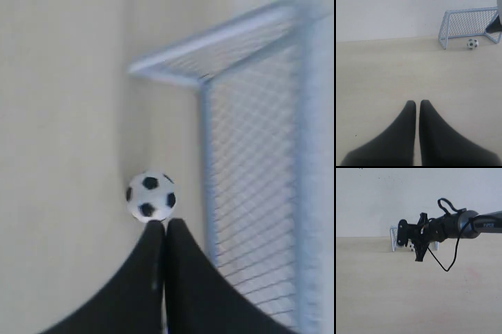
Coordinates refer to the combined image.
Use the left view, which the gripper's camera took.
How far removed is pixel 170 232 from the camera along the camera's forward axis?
105 millimetres

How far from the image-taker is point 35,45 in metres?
0.176

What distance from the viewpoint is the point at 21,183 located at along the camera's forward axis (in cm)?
17.9

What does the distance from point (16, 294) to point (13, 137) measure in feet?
0.264

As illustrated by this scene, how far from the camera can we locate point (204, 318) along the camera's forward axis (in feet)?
0.212

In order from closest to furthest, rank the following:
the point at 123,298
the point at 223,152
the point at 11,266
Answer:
the point at 123,298 → the point at 11,266 → the point at 223,152

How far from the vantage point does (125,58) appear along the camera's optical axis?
21.7cm

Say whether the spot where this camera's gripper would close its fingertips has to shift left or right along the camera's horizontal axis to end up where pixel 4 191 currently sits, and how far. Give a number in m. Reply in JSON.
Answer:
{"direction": "left", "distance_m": 0.081}

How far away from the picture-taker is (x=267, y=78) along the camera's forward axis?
10.79 inches

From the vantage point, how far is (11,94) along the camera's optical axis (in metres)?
0.171

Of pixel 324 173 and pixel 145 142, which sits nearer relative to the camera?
pixel 145 142

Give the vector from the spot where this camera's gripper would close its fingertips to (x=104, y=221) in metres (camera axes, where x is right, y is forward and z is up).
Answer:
(-0.039, 0.095, -0.007)

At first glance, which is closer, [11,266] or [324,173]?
[11,266]

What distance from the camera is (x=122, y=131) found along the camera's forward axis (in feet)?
0.726

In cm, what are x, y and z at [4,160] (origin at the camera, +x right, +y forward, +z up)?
(-8.1, 17.2, 0.3)

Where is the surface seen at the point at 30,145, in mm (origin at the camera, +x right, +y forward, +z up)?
(-71, 180, 12)

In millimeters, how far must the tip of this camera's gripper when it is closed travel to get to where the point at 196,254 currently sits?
30

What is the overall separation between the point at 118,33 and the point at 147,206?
10.8 cm

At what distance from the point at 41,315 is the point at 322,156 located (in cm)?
22.9

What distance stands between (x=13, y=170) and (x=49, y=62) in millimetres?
60

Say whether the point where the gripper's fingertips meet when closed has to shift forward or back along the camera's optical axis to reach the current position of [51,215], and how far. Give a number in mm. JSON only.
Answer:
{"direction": "forward", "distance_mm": 70}

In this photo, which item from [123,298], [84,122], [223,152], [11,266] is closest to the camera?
[123,298]

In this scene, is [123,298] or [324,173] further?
[324,173]

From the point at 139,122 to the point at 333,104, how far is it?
15.7 cm

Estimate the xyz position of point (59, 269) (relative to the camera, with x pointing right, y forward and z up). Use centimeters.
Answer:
(-6.0, 19.7, -5.8)

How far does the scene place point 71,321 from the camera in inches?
2.48

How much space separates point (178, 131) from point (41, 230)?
12.0cm
